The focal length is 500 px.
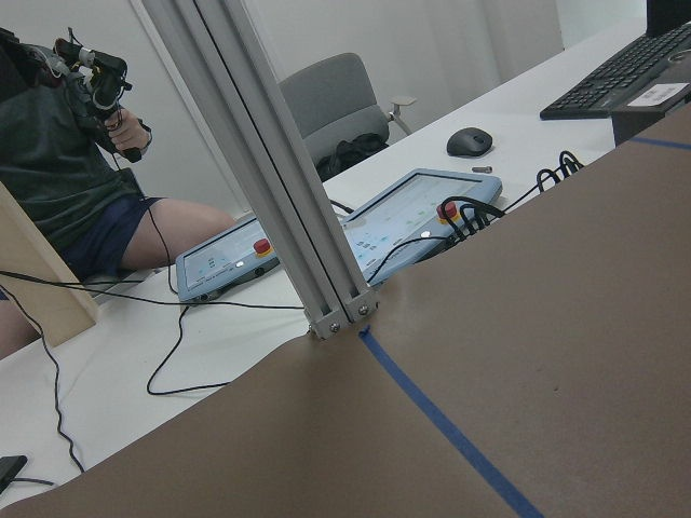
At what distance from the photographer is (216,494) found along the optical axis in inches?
14.57

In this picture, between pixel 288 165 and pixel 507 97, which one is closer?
pixel 288 165

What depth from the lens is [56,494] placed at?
1.423 ft

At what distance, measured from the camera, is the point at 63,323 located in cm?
94.3

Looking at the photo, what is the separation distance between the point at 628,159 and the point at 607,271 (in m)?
0.199

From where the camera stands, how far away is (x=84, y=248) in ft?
3.552

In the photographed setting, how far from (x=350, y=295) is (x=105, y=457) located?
1.310ft

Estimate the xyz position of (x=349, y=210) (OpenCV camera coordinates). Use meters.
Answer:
(0.007, -0.091, 0.906)

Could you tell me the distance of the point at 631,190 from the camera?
19.41 inches

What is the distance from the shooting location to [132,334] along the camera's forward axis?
87.9 centimetres

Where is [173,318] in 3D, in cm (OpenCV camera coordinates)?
(-29.8, 10.0, 86.7)

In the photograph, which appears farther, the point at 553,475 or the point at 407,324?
the point at 407,324

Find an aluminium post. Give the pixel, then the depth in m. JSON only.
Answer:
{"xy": [314, 249], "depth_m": 0.444}

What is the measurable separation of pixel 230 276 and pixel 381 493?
0.597 meters

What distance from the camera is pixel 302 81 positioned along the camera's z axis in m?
1.909

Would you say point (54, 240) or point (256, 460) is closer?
point (256, 460)

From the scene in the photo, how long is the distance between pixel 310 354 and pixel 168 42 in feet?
0.924

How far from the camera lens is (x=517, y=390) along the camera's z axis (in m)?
0.347
